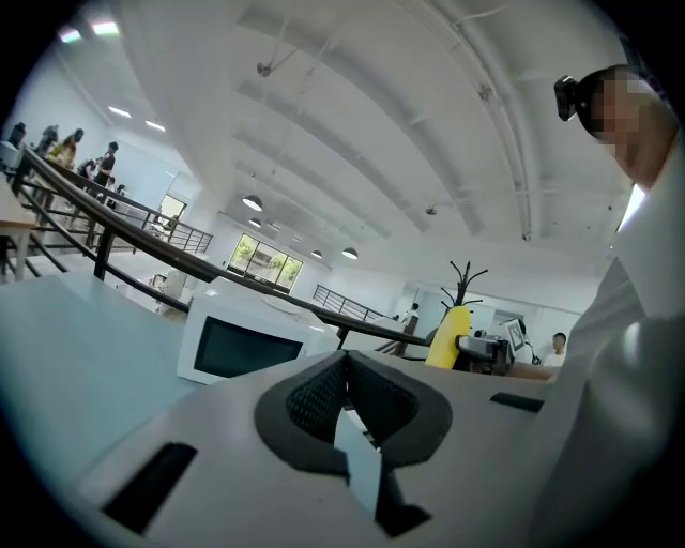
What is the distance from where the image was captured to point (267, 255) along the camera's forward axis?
21.467 feet

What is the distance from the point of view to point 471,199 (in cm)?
245.4

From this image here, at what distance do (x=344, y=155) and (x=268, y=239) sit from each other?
502.0 cm

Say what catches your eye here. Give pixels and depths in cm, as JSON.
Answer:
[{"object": "corn cob", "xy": [447, 336], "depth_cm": 23.0}]

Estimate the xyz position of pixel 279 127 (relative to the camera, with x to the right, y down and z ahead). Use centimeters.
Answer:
(-137.6, -310.0, 263.1)

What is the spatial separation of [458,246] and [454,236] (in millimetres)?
337

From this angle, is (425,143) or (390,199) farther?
(390,199)

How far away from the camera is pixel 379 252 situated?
578.1cm

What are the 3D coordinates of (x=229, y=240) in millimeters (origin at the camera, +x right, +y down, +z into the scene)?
(-4834, -1367, 5921)

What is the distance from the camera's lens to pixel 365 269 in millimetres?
6003

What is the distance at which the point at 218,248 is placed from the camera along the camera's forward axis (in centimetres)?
572.8

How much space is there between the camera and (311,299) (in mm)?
6895

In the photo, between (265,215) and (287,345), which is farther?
(265,215)

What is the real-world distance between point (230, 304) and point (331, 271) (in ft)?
22.182

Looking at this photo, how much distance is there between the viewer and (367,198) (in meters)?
4.174

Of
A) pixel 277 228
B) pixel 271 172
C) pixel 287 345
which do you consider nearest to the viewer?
pixel 287 345

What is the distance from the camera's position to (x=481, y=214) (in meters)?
2.676

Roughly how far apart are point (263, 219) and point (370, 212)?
4.449 m
